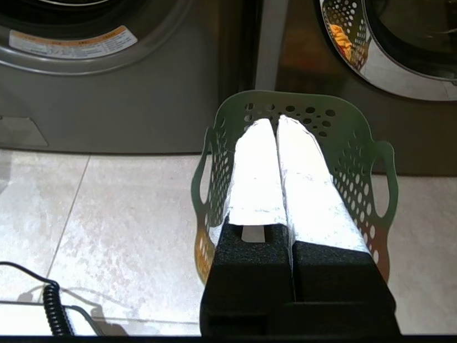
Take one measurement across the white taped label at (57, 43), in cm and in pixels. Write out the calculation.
Physical size ≈ 25.2 cm
Edges: (10, 46), (137, 40)
Size in the image = √((137 - 10)² + (46 - 40)²) = 127 px
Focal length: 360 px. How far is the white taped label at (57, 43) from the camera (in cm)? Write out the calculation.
Distance = focal length × physical size / size in the image = 360 × 25.2 / 127 = 71.4 cm
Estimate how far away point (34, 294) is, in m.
0.747
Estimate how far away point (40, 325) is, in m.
0.485
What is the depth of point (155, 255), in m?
0.811
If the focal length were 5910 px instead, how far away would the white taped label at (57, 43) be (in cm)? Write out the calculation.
Distance = focal length × physical size / size in the image = 5910 × 25.2 / 127 = 1172.7 cm
